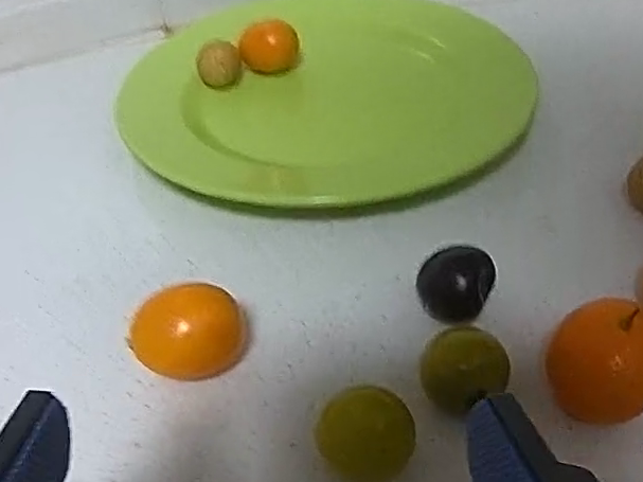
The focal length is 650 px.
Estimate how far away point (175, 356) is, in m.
0.203
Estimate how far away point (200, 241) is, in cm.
27.2
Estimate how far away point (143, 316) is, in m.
0.208
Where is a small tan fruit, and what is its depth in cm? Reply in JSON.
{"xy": [219, 58], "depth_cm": 34.7}
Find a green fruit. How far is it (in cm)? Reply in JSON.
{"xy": [367, 431], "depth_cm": 17.2}
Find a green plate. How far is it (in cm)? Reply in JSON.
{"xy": [402, 96], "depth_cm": 33.2}
